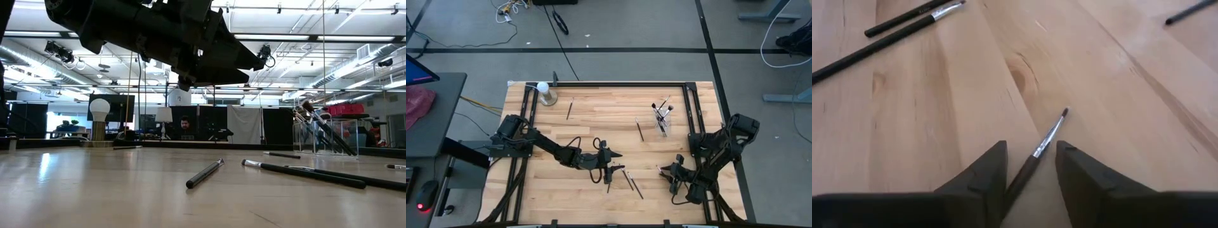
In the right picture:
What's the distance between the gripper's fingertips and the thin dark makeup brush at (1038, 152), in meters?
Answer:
0.006 meters
